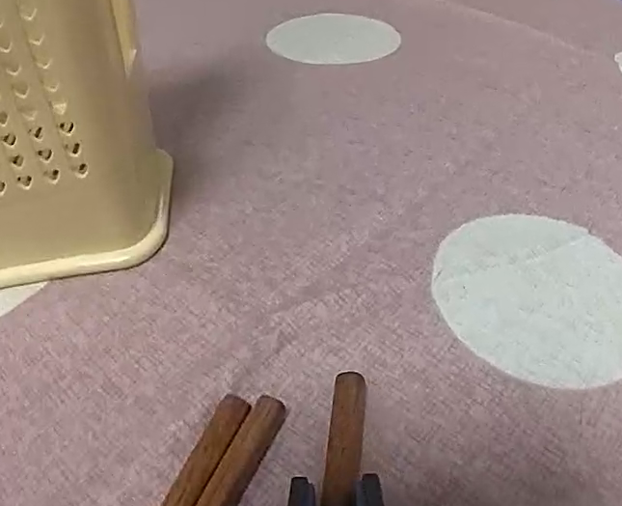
Query: Checking: how far is the spot at pixel (365, 143) from my camera right now?
Result: Roughly 0.224 m.
Query: depth of the spot at pixel (64, 161) relative to the single brown chopstick near (344, 427), how much more
Result: Roughly 0.021 m.
Query: How much distance separates the camera from the spot at pixel (204, 171)?
Result: Roughly 0.217 m.
Query: Out of the spot at pixel (150, 393) and the spot at pixel (604, 155), which is closer in?
Result: The spot at pixel (150, 393).
